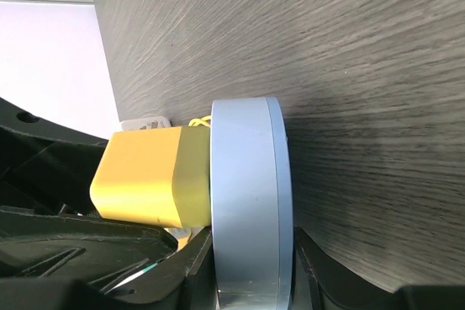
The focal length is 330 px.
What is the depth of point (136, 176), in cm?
12.5
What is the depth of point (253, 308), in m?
0.127
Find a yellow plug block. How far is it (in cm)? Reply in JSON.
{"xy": [151, 179], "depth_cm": 12.3}
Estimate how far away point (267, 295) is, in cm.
12.0
